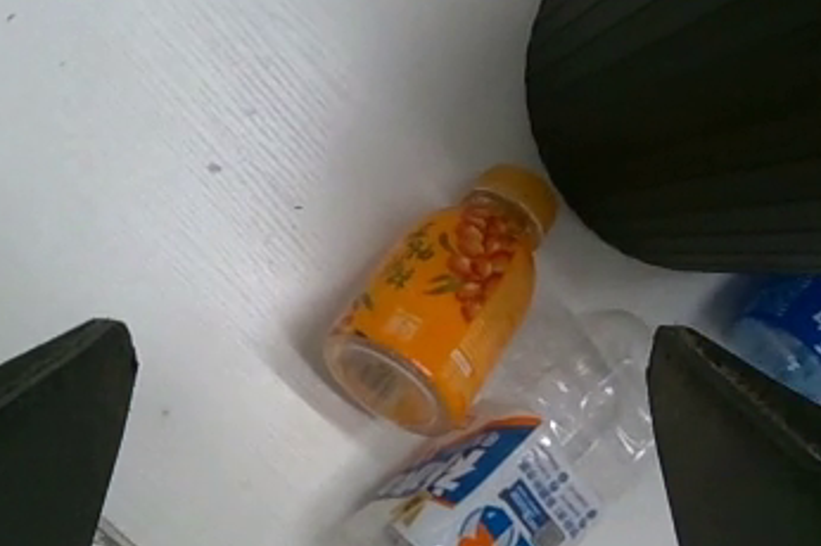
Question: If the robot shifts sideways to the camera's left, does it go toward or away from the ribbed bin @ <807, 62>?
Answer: away from

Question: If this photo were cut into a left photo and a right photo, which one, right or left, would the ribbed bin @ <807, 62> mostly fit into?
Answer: right

